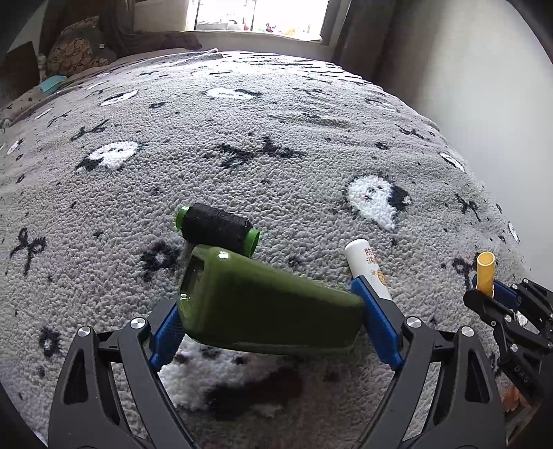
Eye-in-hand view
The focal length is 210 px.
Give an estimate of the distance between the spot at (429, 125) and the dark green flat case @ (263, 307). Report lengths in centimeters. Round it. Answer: 70 cm
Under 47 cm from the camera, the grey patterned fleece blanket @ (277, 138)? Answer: Yes
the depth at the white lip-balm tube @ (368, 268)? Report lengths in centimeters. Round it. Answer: 13 cm
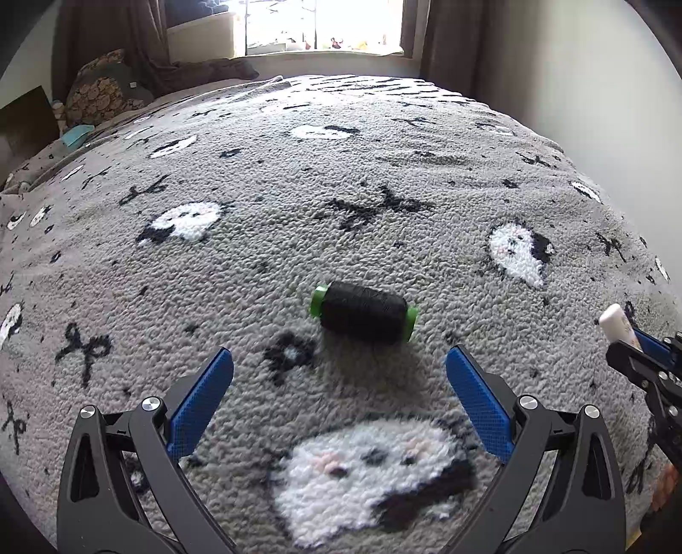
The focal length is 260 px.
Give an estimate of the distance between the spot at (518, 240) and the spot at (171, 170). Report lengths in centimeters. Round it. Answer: 41 cm
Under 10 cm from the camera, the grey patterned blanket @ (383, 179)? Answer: No
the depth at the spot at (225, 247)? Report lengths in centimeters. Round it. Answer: 19 cm
